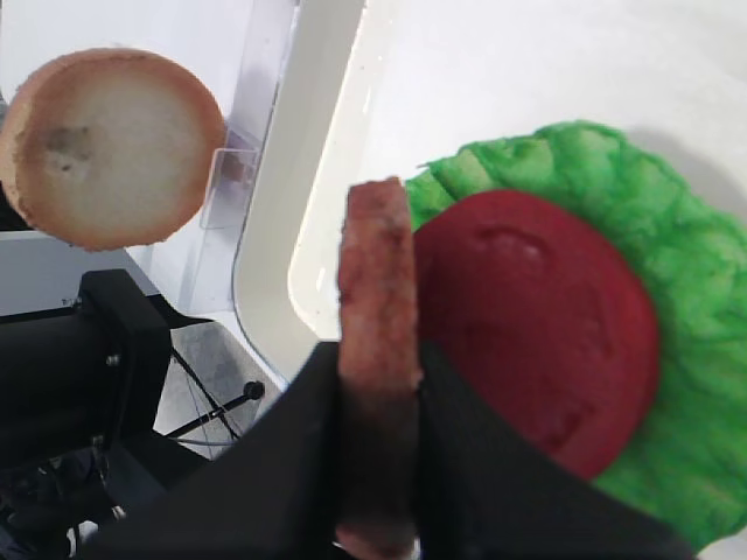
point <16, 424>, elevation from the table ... 8 centimetres
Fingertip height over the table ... 8 centimetres
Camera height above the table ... 17 centimetres
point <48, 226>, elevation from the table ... 9 centimetres
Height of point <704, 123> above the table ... 0 centimetres
